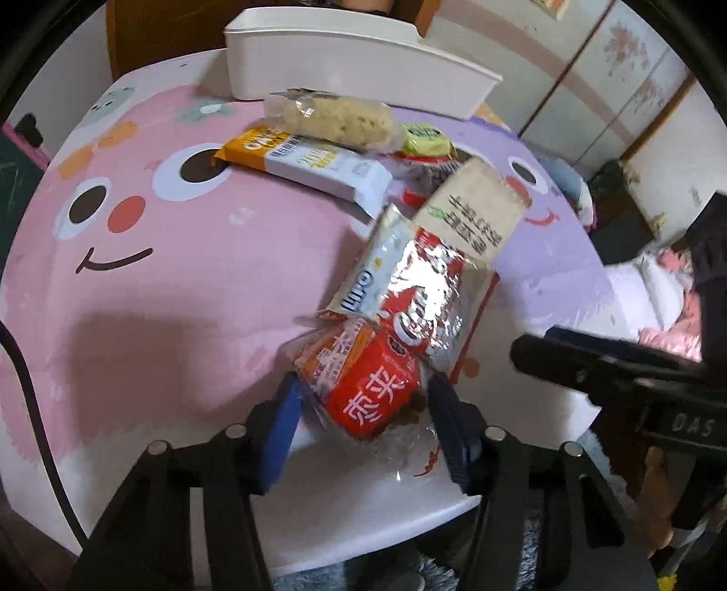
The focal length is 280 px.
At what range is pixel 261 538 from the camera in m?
0.091

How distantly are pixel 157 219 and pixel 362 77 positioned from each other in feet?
0.761

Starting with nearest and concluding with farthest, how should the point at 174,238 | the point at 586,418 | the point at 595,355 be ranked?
the point at 595,355 → the point at 174,238 → the point at 586,418

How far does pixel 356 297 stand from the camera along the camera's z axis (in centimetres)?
13.1

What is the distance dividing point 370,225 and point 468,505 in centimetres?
18.0

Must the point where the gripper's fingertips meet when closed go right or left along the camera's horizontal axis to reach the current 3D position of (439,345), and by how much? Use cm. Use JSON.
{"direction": "right", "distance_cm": 4.0}

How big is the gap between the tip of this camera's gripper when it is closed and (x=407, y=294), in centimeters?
4.7

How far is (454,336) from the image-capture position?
0.140m

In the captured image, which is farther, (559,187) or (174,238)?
(559,187)

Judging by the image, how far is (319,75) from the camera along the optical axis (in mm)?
200

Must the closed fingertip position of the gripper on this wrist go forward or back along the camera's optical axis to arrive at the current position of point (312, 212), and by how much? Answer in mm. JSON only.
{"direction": "forward", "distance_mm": 37}

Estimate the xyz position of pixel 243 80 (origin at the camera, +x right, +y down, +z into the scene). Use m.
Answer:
(-0.112, -0.217, 0.182)

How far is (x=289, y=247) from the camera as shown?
154 mm

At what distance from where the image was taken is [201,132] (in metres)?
0.179

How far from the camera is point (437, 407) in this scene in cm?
9.8

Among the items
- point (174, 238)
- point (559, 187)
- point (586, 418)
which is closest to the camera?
point (174, 238)

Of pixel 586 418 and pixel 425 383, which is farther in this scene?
pixel 586 418

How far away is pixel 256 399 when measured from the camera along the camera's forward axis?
0.391ft

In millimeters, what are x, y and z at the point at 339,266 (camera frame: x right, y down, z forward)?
(-13, -23, 157)

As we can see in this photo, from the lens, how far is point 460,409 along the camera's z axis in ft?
0.286

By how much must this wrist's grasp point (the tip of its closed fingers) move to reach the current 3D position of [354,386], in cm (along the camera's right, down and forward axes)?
(-0.2, -0.5, -2.8)

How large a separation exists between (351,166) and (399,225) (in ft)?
0.214

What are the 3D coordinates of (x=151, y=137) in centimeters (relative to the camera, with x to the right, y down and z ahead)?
(-19.4, -15.7, 16.6)

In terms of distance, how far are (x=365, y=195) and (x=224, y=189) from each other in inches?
3.76

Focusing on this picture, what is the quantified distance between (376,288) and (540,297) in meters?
0.150

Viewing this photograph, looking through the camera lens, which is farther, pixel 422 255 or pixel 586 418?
pixel 586 418

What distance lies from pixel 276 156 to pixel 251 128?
1.92 inches
